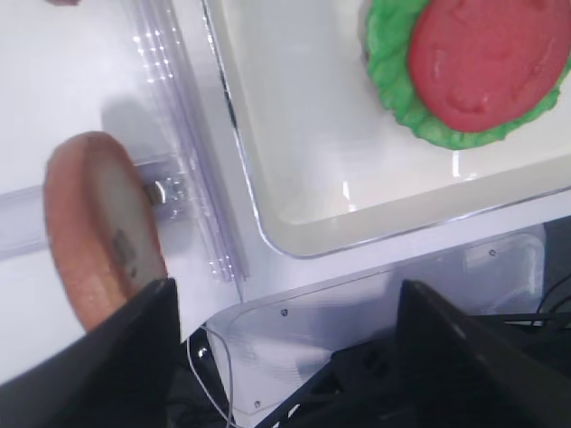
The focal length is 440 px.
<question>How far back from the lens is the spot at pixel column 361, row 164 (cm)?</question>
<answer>26.0 cm.</answer>
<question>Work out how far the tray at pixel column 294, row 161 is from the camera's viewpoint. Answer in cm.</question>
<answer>25.2 cm.</answer>
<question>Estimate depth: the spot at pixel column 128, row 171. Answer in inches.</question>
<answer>8.0 in.</answer>
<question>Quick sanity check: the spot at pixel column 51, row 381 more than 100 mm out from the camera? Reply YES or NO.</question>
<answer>NO.</answer>
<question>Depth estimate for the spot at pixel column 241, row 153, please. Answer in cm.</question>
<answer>23.7 cm.</answer>
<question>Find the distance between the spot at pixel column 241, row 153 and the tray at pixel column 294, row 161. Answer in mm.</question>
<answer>33 mm.</answer>
